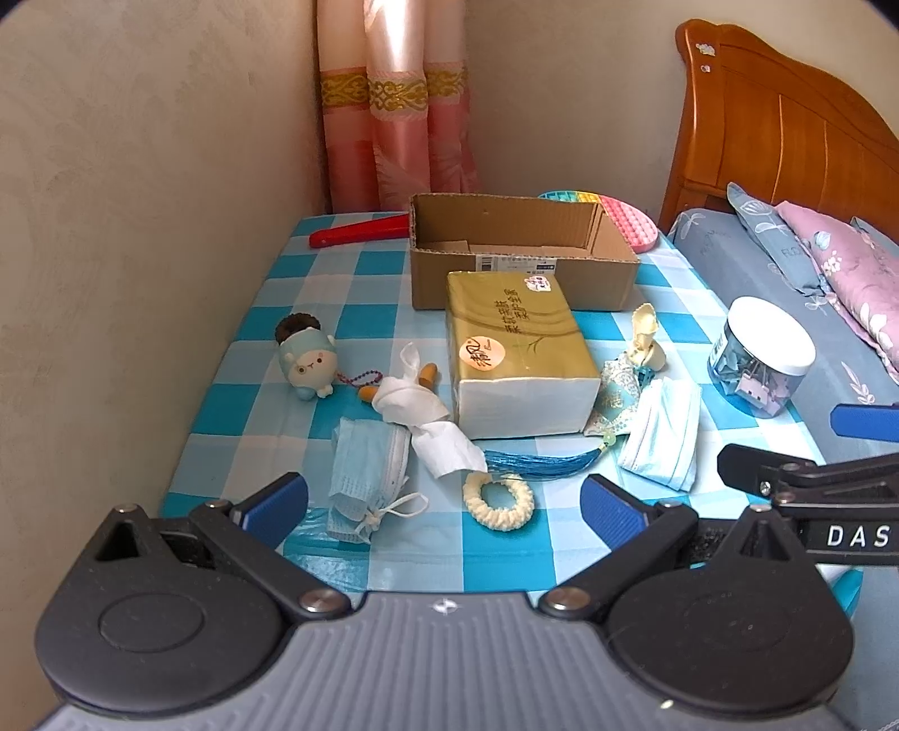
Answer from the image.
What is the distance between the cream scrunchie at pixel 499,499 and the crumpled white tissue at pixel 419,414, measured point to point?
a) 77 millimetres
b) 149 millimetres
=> a
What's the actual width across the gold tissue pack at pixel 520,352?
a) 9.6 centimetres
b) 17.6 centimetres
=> a
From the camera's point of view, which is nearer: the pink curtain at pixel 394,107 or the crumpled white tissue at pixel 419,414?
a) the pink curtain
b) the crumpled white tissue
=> b
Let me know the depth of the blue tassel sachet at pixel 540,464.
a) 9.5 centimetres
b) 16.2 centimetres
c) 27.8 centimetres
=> c
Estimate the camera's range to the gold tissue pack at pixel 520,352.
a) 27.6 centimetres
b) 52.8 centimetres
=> a
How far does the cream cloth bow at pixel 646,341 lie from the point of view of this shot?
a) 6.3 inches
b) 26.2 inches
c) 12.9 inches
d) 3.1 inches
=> c
